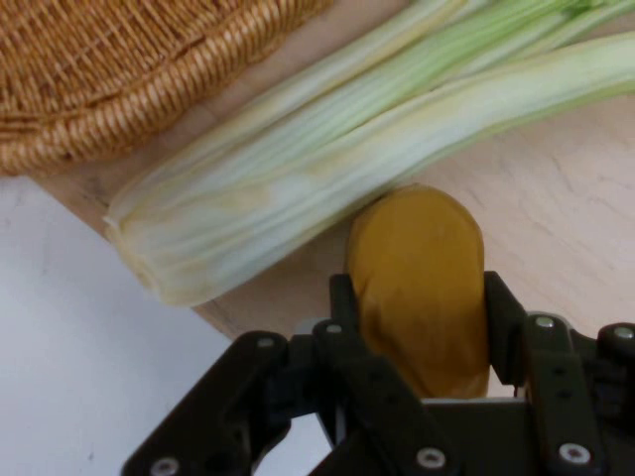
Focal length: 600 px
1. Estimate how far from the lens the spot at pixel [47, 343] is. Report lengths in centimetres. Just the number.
23.4
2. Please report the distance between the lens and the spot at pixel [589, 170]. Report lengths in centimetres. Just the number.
25.2
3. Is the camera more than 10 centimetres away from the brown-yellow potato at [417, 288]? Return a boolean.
True
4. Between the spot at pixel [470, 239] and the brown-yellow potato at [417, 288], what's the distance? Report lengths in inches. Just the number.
0.9
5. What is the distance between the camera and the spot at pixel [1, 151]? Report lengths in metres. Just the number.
0.229
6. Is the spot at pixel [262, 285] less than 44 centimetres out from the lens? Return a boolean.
True
